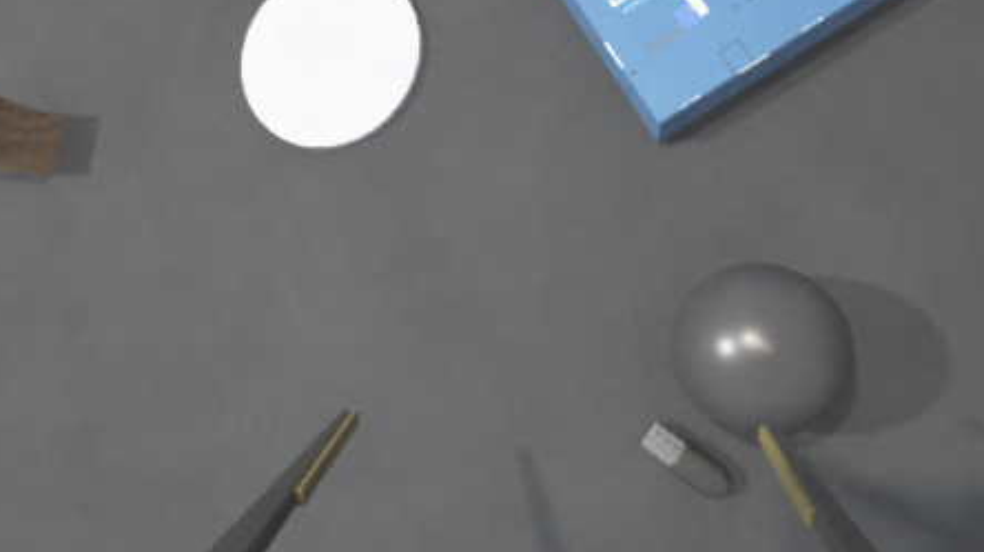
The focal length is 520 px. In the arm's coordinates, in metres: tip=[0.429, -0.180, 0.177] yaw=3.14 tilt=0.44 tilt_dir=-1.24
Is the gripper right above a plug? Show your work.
Plug: at (688, 462)
Going straight down, the gripper lands at: (594, 383)
Gap right in the image ≈ 0.042 m
Gap up in the image ≈ -0.030 m
Image right, in the arm's axes = (cos(yaw), sin(yaw)) = (cos(3.14), sin(3.14)) = (-1.000, 0.002)
Image up, in the arm's axes = (-sin(yaw), cos(yaw)) = (-0.002, -1.000)
Move = gap right × image right + gap up × image up = 0.042 × (-1.000, 0.002) + (-0.030) × (-0.002, -1.000) = (-0.042, 0.030) m
Target = tip + move = (0.429, -0.180) + (-0.042, 0.030) = (0.387, -0.150) m
Distance to move = √((-0.042)² + 0.030²) = 0.052 m
Lined up (within 0.02 m)? 0.052 ≥ 0.02, so no
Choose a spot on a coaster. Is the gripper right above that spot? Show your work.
Coaster: at (331, 56)
Going straight down, the gripper lands at: (594, 383)
Gap right in the image ≈ -0.145 m
Gap up in the image ≈ 0.164 m
Image right, in the arm's axes = (cos(yaw), sin(yaw)) = (cos(3.14), sin(3.14)) = (-1.000, 0.002)
Image up, in the arm's axes = (-sin(yaw), cos(yaw)) = (-0.002, -1.000)
Move = gap right × image right + gap up × image up = -0.145 × (-1.000, 0.002) + 0.164 × (-0.002, -1.000) = (0.145, -0.164) m
Target = tip + move = (0.429, -0.180) + (0.145, -0.164) = (0.574, -0.344) m
Distance to move = √(0.145² + (-0.164)²) = 0.219 m
Lined up (within 0.02 m)? 0.219 ≥ 0.02, so no
